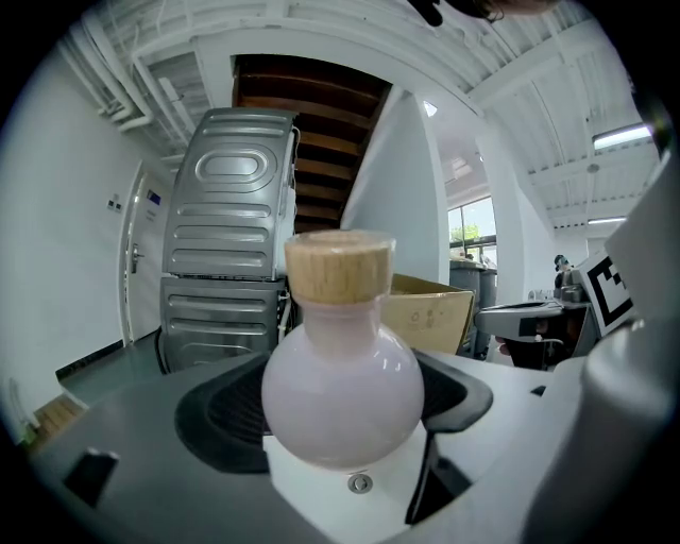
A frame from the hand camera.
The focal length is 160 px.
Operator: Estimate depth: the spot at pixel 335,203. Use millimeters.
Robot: Around 1889 mm
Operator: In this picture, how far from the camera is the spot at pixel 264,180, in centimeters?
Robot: Around 55.6 cm
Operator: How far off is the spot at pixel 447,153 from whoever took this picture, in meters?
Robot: Around 3.247 m
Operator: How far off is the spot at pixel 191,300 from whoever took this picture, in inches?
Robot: Around 18.9 in
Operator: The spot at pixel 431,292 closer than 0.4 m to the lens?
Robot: No
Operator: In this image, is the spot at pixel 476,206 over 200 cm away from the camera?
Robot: Yes
